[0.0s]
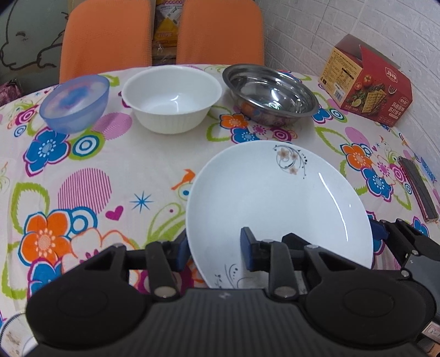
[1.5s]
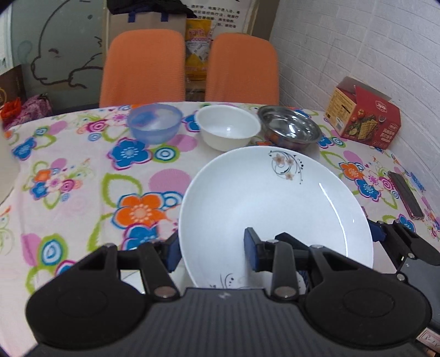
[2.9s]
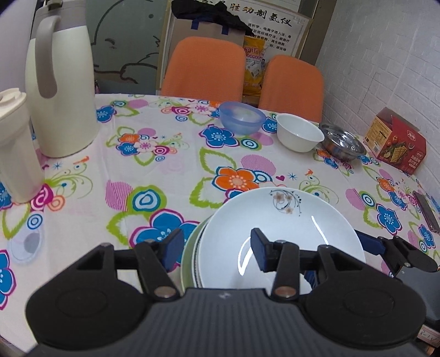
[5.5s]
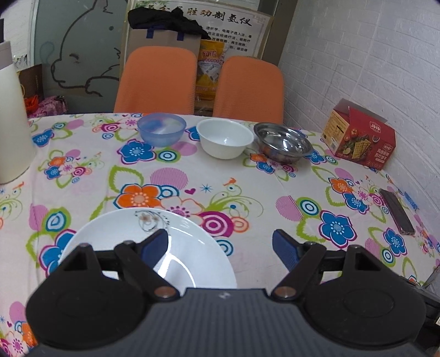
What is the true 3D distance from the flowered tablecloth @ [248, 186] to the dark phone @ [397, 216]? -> about 16.0 inches
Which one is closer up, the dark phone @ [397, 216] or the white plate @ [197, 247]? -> the white plate
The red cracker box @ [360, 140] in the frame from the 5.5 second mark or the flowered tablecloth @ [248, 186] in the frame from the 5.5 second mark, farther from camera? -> the red cracker box
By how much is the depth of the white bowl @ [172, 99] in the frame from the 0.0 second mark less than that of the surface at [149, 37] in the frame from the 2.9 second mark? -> 31.8 inches
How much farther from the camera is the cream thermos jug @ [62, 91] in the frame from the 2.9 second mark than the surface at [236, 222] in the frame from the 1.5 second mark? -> 1.2 inches
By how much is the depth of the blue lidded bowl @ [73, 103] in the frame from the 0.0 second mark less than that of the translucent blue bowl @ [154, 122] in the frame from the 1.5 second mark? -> 5.8 inches
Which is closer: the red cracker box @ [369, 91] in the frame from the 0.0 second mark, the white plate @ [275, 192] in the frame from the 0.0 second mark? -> the white plate
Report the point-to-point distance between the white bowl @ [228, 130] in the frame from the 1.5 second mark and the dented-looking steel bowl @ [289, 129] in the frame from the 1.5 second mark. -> about 5.5 inches
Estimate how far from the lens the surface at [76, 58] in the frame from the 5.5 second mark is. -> about 37.8 inches
